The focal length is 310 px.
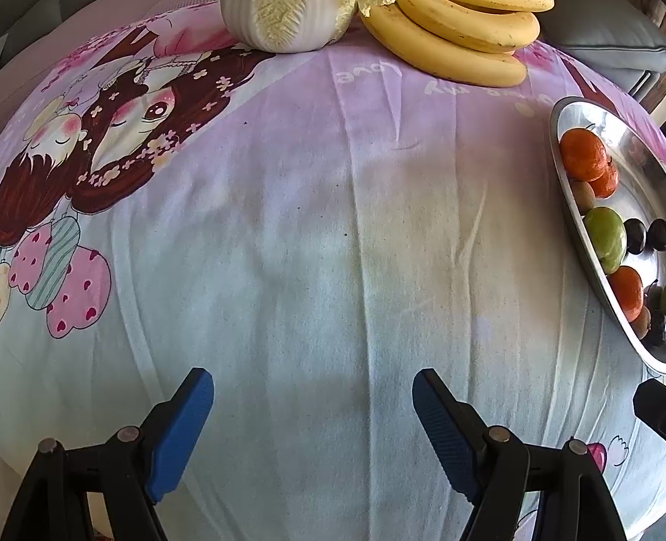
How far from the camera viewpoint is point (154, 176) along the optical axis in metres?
0.171

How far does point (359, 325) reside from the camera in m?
0.141

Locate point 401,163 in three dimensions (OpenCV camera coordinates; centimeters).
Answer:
(4.2, -6.5, 17.3)

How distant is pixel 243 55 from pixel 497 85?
22.7 cm

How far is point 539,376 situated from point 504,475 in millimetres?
104

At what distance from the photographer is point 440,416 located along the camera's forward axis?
0.089m

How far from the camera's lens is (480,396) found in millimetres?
127

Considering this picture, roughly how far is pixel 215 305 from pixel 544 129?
0.913ft

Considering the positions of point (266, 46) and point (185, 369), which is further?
point (266, 46)

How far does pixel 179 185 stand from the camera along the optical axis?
16.8 centimetres

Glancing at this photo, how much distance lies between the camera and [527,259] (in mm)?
154

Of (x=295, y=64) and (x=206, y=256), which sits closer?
(x=206, y=256)

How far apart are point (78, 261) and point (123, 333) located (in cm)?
7.0

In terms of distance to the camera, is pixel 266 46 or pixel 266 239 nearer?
pixel 266 239

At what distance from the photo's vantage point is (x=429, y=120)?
0.612 feet

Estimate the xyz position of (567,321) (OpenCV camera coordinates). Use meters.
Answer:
(0.141, 0.027, 0.141)

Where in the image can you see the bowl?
(635, 150)

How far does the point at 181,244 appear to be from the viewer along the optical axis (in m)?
0.155
